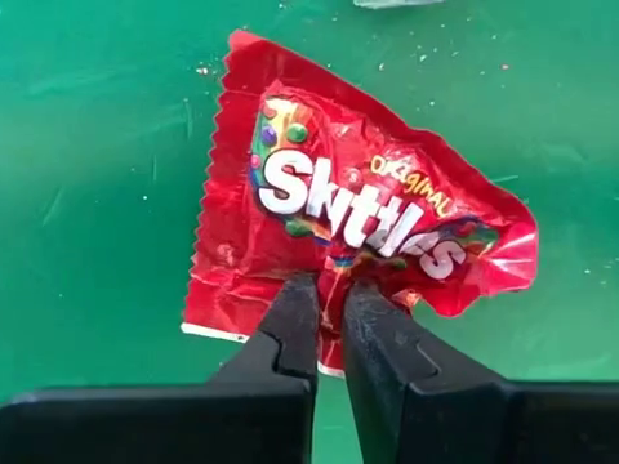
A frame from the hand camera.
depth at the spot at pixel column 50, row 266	101 millimetres
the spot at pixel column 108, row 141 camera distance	94 millimetres
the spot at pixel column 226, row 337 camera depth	102 millimetres
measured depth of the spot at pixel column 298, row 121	84 millimetres
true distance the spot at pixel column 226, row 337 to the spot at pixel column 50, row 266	46 millimetres
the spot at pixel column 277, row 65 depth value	84 millimetres
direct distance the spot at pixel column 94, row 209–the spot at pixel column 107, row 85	28 millimetres
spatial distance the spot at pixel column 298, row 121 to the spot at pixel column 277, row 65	12 millimetres
